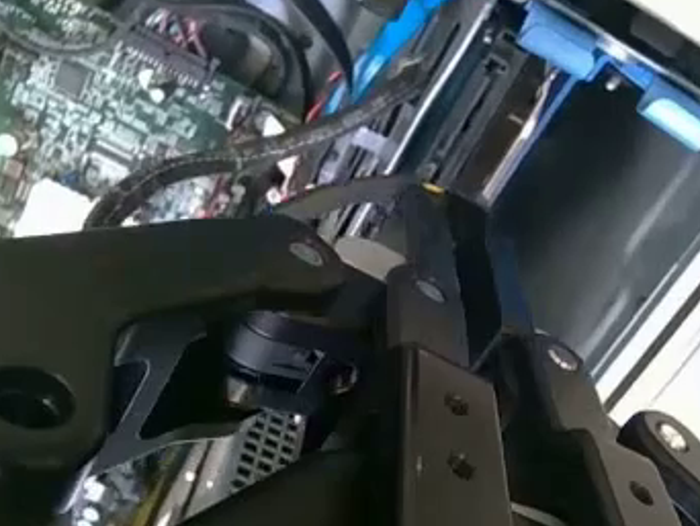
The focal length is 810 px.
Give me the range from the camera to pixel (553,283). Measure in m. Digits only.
0.246

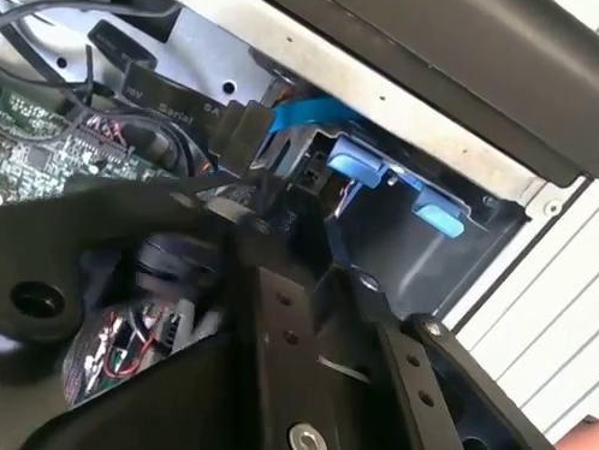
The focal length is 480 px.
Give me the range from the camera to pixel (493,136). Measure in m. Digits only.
0.130

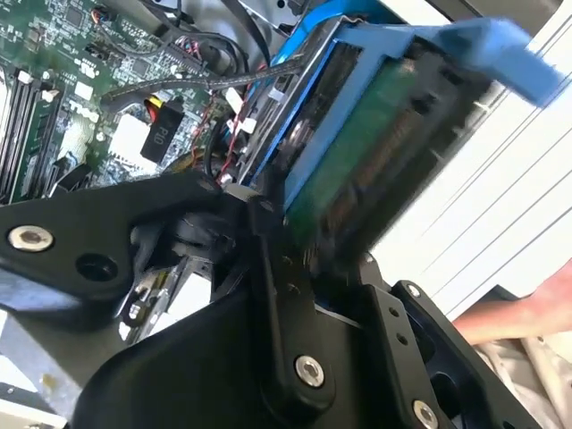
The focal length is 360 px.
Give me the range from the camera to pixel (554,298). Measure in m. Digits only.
0.538

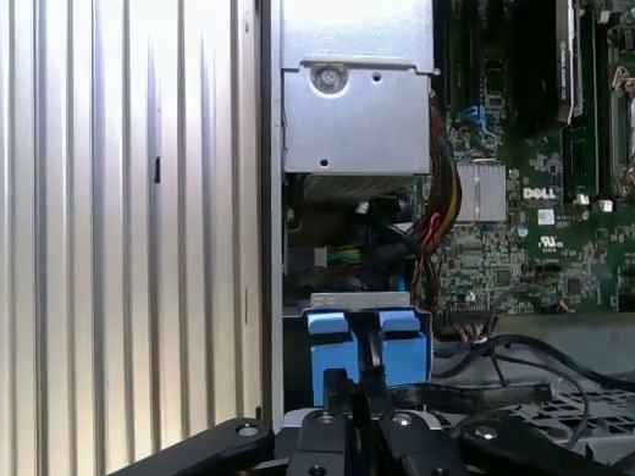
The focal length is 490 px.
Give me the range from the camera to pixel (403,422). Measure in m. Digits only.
0.104

